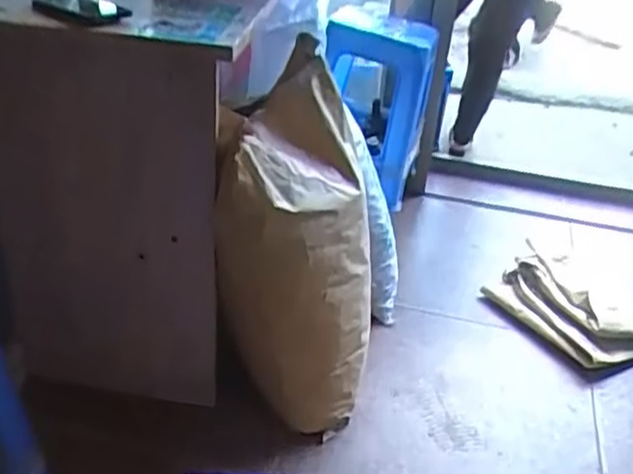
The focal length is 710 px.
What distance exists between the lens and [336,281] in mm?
1268

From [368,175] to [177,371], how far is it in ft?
2.00

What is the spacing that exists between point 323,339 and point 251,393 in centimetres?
21.5

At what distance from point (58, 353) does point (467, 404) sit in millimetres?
826

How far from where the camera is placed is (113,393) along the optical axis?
140.2cm

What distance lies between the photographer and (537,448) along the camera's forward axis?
142.8 cm

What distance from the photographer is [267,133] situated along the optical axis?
1090 millimetres

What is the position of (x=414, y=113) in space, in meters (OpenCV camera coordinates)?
(0.329, -0.416, 2.409)

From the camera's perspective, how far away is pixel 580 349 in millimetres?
1655

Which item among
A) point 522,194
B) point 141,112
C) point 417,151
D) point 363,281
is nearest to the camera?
point 141,112

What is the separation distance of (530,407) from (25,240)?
108.4 cm

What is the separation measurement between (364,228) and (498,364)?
0.55 meters

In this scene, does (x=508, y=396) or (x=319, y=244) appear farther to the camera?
(x=508, y=396)

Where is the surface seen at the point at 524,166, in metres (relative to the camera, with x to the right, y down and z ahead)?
(0.818, -0.276, 2.822)

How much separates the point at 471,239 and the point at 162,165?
1149mm

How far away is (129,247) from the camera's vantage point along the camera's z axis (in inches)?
49.10

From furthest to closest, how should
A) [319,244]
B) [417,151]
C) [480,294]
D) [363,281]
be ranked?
1. [417,151]
2. [480,294]
3. [363,281]
4. [319,244]

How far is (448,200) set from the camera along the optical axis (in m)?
2.17

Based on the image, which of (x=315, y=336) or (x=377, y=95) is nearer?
(x=315, y=336)

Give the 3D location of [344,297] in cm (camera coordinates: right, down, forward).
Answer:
(5.1, 11.0, 130.3)

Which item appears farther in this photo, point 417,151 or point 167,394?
point 417,151

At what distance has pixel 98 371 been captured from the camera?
139.0cm

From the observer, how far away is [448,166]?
2.38 meters
